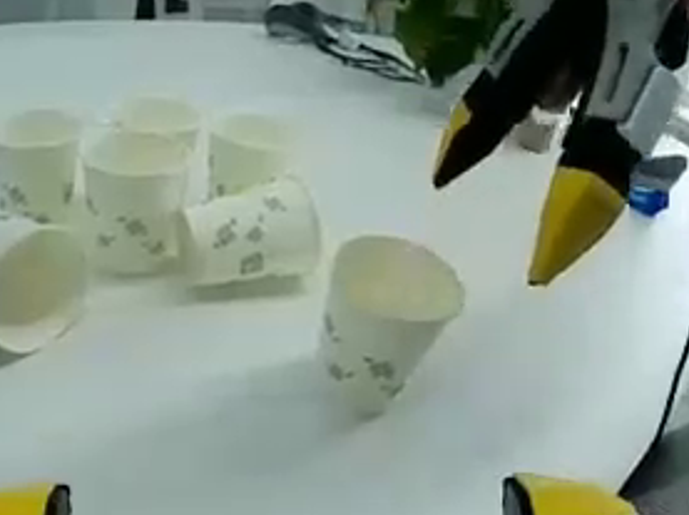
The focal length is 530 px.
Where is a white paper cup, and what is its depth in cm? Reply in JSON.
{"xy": [135, 170], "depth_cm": 31.1}
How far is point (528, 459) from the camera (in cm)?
27.2
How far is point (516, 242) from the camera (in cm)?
50.6
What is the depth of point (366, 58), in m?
1.117
